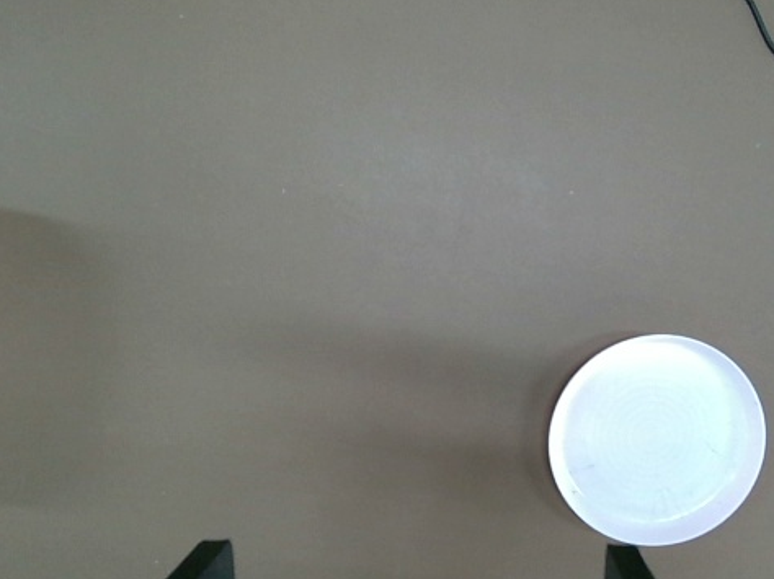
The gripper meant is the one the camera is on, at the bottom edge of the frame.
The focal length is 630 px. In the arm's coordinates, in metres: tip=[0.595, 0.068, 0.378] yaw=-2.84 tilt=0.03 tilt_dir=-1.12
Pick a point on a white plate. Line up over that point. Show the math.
White plate: pixel (657, 421)
Going straight down, the gripper lands at: (453, 361)
Error right in the image ≈ 0.176 m
Error up in the image ≈ -0.054 m
Image right, in the arm's axes = (cos(yaw), sin(yaw)) = (cos(-2.84), sin(-2.84)) = (-0.955, -0.297)
Image up, in the arm's axes = (-sin(yaw), cos(yaw)) = (0.297, -0.955)
Move = error right · image right + error up · image up = 0.176 · (-0.955, -0.297) + (-0.054) · (0.297, -0.955) = (-0.184, -0.001) m
Goal = tip + move = (0.595, 0.068) + (-0.184, -0.001) = (0.411, 0.067) m
Distance to move = √((-0.184)² + (-0.001)²) = 0.184 m
Lined up to begin with (within 0.02 m)? 0.184 ≥ 0.02, so no
